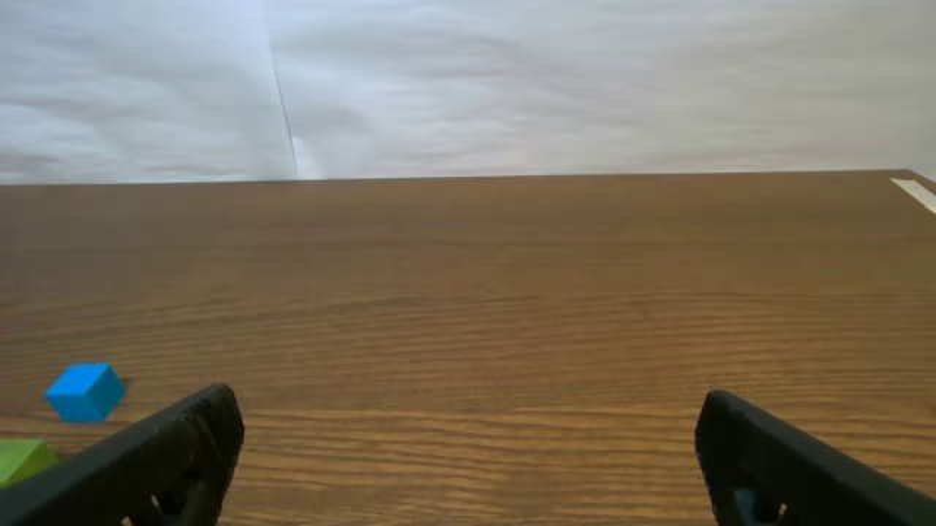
Would shifting the gripper slightly leftward, as seen by the camera, bring it nearer to the small blue cube at (85, 392)?
yes
Which side edge, right or left, could the small blue cube at (85, 392) reach with the shorter sideways trip?
left
Which side of the gripper, right or left, faces away from the small green cube at (27, 455) in the camera image?
right
